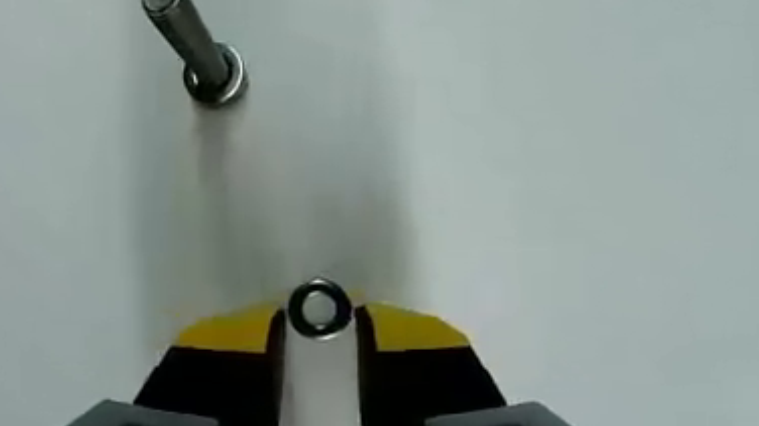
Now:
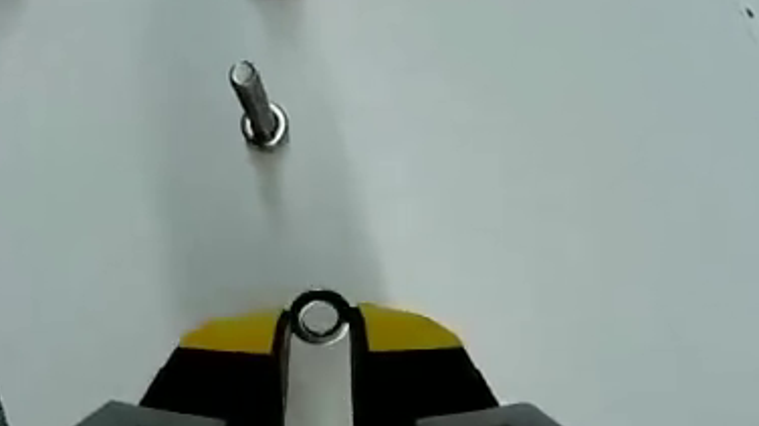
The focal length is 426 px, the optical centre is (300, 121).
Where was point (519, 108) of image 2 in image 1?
[553, 96]
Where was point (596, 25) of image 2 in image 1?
[652, 12]
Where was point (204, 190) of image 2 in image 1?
[133, 147]
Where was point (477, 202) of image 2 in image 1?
[481, 212]
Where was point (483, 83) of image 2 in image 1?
[512, 56]
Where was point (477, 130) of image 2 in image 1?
[496, 116]
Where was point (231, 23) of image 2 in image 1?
out of view
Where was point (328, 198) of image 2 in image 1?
[285, 179]
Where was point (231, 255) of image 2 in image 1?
[155, 234]
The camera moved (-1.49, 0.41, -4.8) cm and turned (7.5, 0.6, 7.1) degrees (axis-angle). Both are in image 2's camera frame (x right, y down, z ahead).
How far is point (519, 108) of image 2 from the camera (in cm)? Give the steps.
Match in image 1: (553, 96)
Lens distortion: too large to triangulate
Depth ≈ 19.3 cm
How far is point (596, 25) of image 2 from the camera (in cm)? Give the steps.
Match in image 1: (652, 12)
Lens distortion: too large to triangulate
Depth ≈ 20.7 cm
